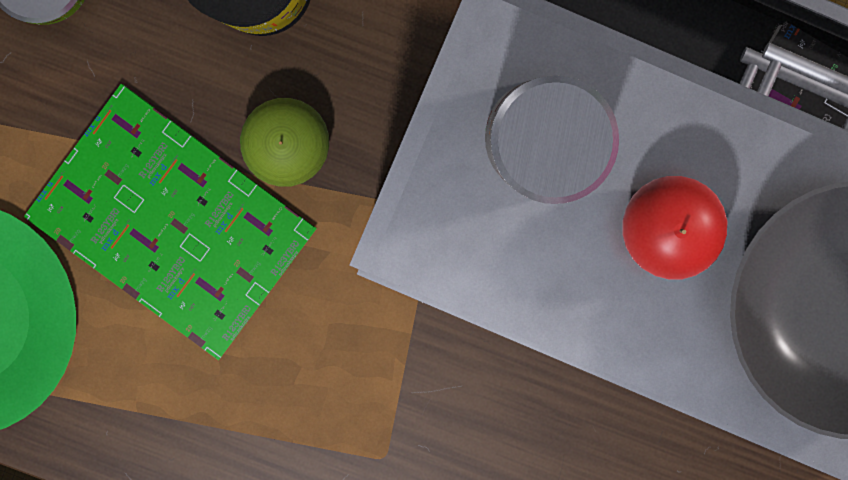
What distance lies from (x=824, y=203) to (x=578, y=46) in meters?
0.183

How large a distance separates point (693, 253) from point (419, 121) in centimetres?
19.3

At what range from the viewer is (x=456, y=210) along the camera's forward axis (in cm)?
110.7

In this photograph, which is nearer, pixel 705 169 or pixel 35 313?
pixel 705 169

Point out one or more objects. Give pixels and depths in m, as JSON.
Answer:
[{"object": "book", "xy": [170, 222], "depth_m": 1.517}]

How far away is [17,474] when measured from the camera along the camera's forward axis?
2.294 meters

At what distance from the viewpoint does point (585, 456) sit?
1.541m

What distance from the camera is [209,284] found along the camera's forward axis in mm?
1521

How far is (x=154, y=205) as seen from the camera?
1516 millimetres

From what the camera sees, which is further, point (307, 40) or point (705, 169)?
point (307, 40)

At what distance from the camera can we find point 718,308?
111.2 cm

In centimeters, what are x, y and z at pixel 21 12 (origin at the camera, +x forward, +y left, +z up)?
(147.9, 34.4, 19.4)

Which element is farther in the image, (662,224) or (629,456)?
(629,456)

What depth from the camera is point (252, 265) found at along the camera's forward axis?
152.0 centimetres

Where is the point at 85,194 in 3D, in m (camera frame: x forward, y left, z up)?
(1.515, 0.296, 0.040)

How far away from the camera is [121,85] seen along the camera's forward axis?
1508 millimetres

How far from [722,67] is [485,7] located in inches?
12.14

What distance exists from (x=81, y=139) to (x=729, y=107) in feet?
2.104
